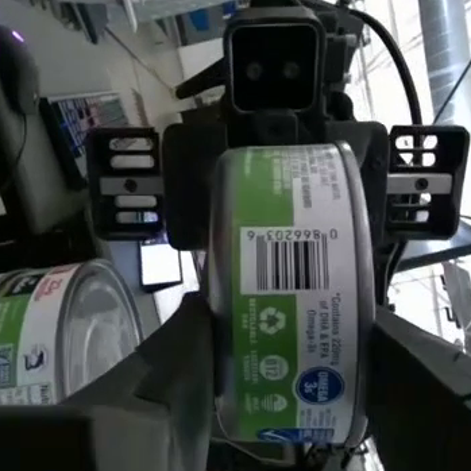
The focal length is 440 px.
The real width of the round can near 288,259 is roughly 3 cm.
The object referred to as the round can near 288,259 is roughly 7 cm long.
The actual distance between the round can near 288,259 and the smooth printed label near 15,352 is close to 9 cm.
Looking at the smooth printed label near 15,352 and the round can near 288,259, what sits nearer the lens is the round can.
